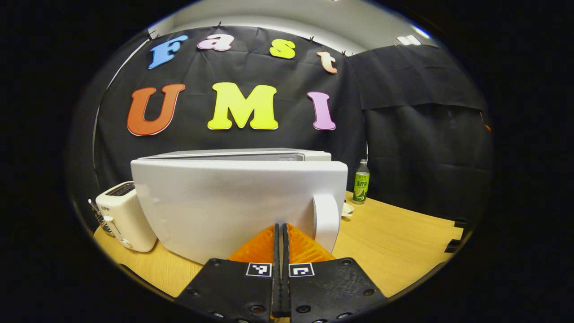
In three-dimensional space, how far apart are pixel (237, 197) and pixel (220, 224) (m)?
0.044
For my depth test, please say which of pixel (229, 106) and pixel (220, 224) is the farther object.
pixel (229, 106)
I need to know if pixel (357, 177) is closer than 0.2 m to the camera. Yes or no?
No.
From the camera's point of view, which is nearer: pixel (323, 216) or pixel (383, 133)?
pixel (323, 216)
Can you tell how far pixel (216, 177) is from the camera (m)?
0.127
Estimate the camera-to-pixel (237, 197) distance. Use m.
0.131
